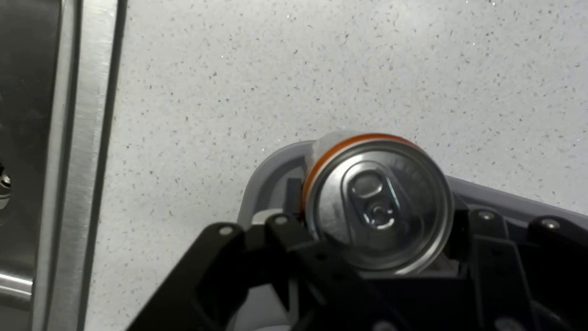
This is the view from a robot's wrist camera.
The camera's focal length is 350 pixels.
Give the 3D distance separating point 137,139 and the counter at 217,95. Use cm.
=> 7.4
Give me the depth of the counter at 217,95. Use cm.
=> 27.2
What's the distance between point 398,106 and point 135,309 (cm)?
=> 27.8
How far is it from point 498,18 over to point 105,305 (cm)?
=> 39.0
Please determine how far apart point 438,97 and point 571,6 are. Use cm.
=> 11.2
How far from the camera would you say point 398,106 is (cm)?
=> 27.0
